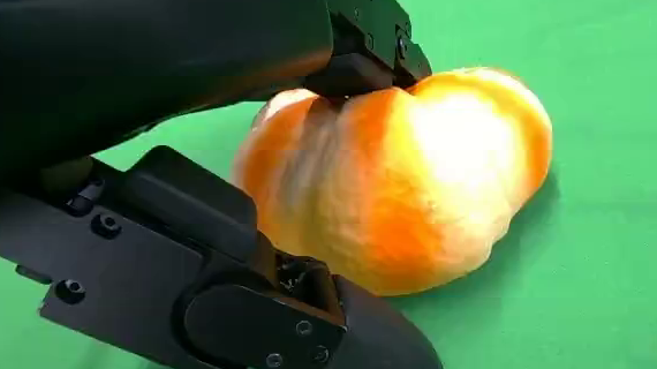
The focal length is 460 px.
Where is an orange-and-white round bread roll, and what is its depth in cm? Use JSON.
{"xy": [398, 186], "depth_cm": 11.7}
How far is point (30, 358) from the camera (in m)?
0.155
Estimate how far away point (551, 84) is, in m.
0.203
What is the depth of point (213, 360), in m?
0.084
